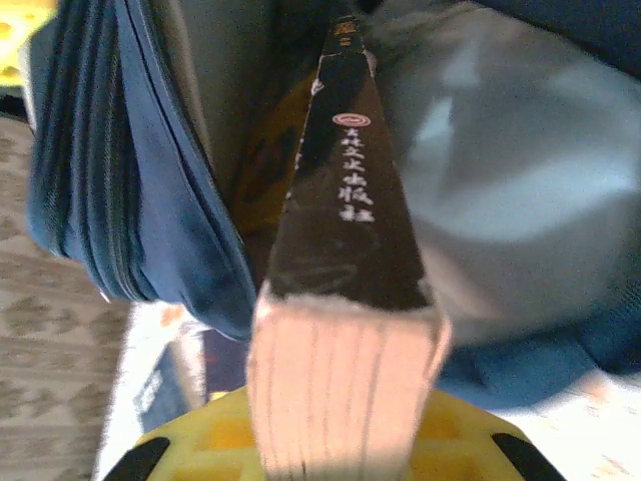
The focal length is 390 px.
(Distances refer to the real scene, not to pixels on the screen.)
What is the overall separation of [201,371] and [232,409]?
0.517 metres

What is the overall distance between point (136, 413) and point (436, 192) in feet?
2.055

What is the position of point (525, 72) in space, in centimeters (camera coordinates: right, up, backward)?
(11.9, 9.9, -22.9)

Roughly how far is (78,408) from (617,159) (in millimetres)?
869

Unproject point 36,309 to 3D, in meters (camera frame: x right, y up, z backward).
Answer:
(-0.517, -0.124, -0.697)

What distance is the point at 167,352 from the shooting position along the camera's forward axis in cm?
61.6

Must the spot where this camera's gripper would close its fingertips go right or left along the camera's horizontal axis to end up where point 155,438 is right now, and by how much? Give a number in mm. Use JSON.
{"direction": "left", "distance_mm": 28}

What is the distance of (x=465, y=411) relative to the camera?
0.069 m

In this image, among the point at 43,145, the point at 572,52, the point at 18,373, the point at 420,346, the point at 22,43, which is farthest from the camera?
the point at 18,373

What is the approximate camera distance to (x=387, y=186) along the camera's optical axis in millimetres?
64

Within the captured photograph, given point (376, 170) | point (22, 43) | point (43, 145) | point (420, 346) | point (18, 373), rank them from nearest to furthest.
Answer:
1. point (420, 346)
2. point (376, 170)
3. point (43, 145)
4. point (22, 43)
5. point (18, 373)

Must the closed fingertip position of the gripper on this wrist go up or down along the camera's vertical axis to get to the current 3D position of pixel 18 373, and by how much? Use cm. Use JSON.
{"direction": "down", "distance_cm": 19.2}

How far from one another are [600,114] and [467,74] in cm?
7.6

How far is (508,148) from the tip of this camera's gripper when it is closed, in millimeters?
193

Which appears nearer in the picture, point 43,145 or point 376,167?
point 376,167

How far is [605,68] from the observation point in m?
0.213

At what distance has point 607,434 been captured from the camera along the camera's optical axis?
0.782 feet

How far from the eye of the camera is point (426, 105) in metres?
0.244

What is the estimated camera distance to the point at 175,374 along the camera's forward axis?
1.869ft

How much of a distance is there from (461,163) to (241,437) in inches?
8.31

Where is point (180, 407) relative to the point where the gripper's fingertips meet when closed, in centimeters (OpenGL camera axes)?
(-19.7, -19.3, -43.9)

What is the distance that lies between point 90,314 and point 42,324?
80 mm

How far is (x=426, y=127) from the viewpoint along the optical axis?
0.242 m

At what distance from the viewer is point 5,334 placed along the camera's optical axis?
65.9 centimetres

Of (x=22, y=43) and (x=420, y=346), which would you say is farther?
(x=22, y=43)

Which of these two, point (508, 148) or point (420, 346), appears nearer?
point (420, 346)

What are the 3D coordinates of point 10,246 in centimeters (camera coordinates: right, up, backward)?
(-55.5, -1.0, -68.5)
